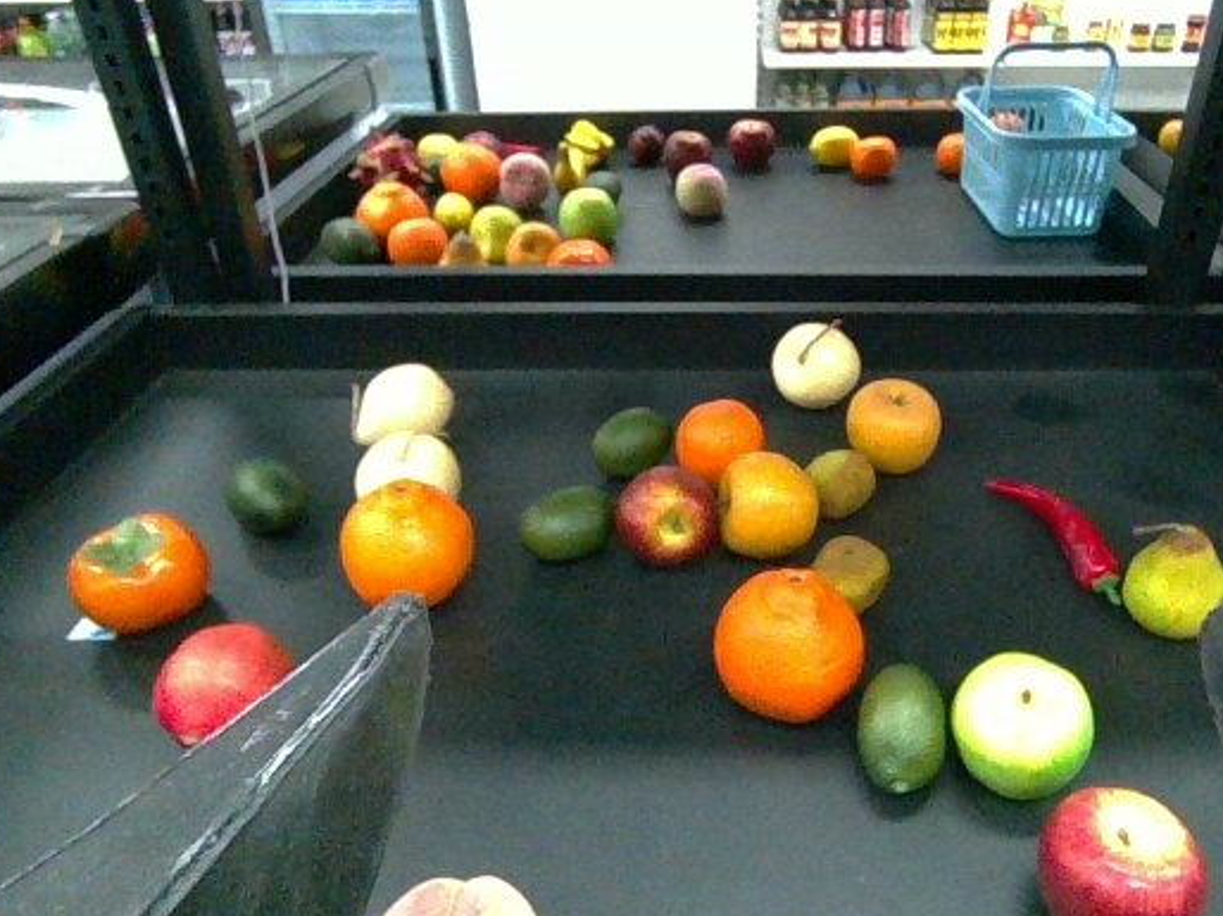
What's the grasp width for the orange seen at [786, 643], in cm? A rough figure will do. 10
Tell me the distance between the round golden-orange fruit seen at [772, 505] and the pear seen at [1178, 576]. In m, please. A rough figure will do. 0.30
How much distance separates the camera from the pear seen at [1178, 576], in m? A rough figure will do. 0.67
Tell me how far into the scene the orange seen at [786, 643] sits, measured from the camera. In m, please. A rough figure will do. 0.60
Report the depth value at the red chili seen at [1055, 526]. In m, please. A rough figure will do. 0.79
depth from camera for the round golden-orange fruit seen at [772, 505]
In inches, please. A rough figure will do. 30
